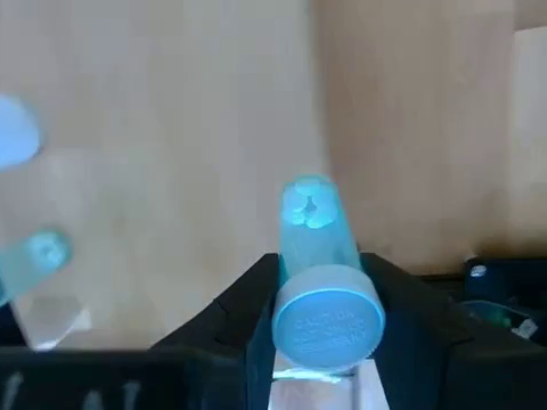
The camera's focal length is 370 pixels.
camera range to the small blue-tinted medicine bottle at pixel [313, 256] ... 8.7 cm.
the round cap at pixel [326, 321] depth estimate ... 7.7 cm.
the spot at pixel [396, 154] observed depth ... 29.1 cm.
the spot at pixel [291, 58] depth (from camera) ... 14.5 cm.
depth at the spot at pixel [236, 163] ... 16.8 cm.
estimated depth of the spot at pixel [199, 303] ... 20.3 cm.
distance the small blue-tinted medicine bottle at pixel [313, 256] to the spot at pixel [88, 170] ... 14.9 cm.
